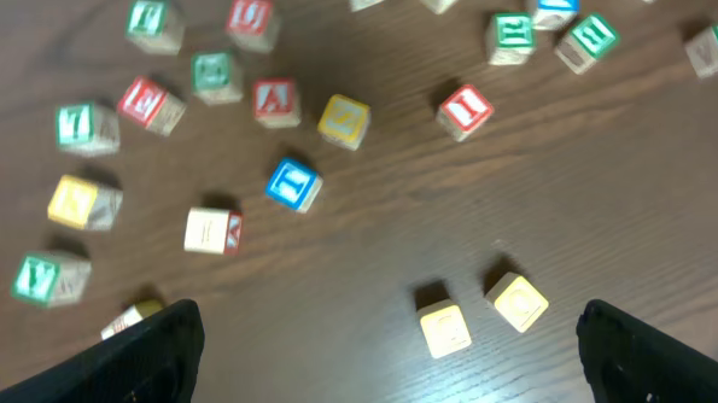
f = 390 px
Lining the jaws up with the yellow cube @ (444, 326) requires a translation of 0.042 metres to the right and 0.142 metres down.
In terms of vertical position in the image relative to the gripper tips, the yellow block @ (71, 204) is further up.
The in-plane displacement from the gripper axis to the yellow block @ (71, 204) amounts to 0.237 metres to the left and 0.069 metres down.
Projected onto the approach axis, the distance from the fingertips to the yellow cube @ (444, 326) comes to 0.137 metres.
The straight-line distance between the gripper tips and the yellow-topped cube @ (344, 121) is 0.225 metres.
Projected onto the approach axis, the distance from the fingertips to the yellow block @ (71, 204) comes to 0.185 metres.
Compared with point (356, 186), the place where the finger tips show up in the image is lower.
